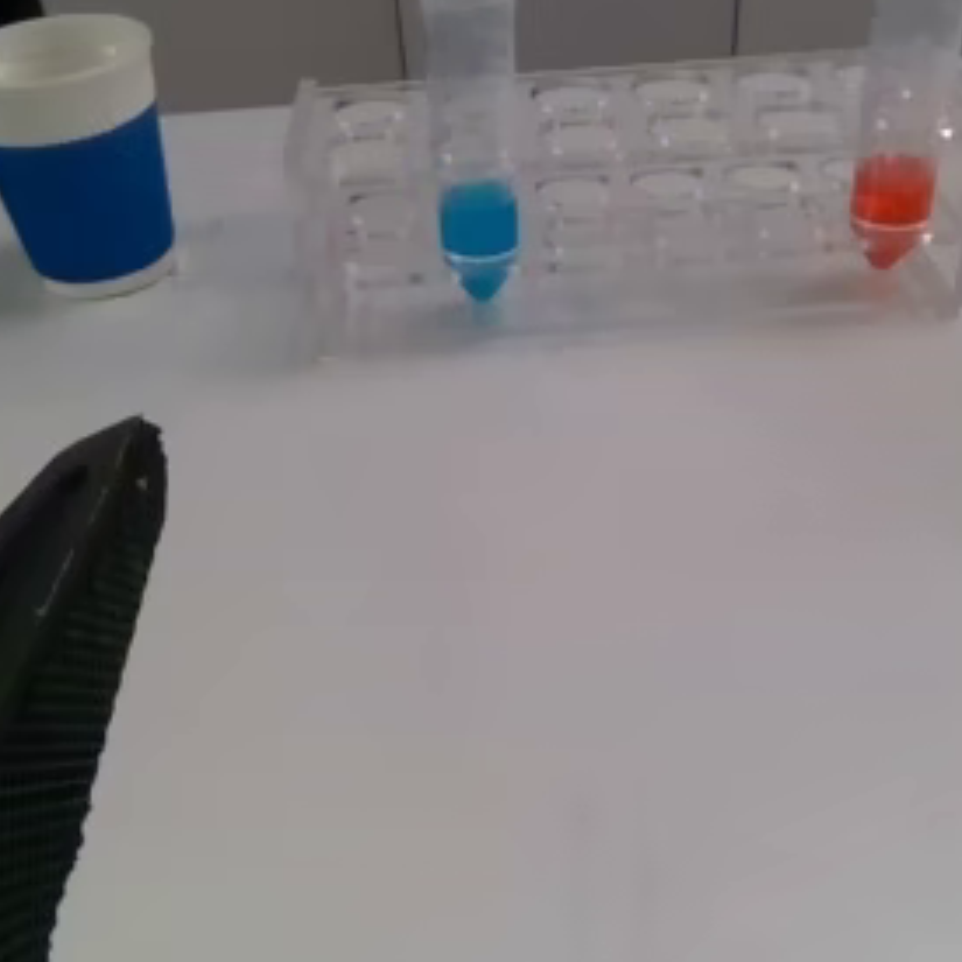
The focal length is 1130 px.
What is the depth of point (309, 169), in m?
0.38
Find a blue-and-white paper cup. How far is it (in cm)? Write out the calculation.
Pixel: (82, 120)
Edges: (39, 18), (73, 296)
Size in pixels = sqrt((73 - 39)^2 + (296 - 18)^2) = 280 px
Actual size: about 10.9 cm
Distance = focal length * actual size / size in pixels = 1130 * 10.9 / 280 = 44.0 cm
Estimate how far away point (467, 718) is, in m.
0.28
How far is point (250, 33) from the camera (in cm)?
124.9
